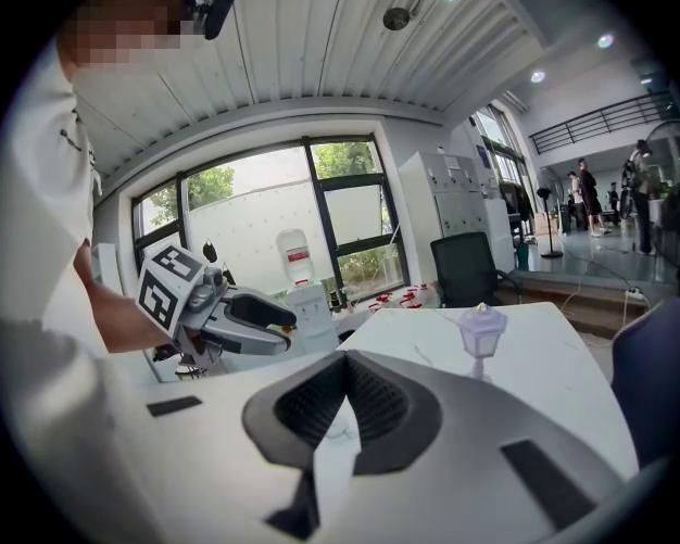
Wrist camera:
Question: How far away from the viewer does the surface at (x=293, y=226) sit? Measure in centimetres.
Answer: around 186.7 centimetres

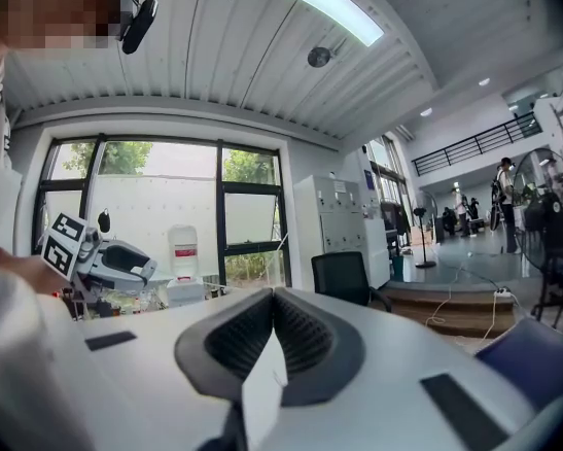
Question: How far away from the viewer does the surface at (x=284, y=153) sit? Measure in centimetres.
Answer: around 222.0 centimetres

